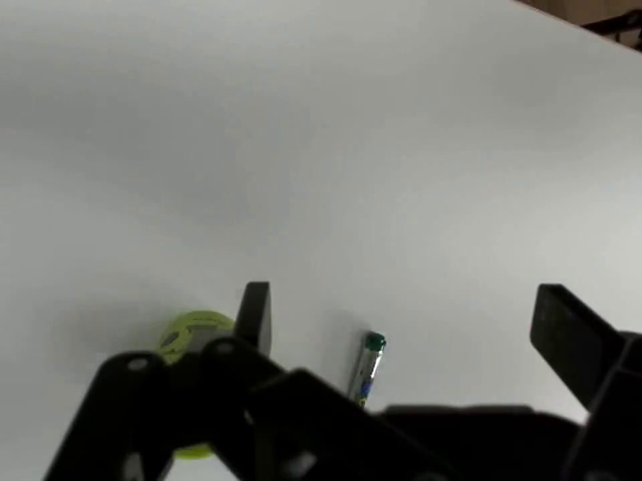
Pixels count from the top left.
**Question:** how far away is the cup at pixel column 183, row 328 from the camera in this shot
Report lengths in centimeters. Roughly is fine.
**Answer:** 42cm

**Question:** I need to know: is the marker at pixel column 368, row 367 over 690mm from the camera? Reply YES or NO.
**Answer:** NO

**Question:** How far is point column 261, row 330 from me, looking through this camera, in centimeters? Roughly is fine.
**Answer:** 13cm

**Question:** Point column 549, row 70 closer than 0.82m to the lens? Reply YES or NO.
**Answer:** YES

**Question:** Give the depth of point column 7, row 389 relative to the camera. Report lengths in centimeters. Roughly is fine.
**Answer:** 45cm

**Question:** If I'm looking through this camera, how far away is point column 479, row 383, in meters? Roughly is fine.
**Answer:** 0.52m

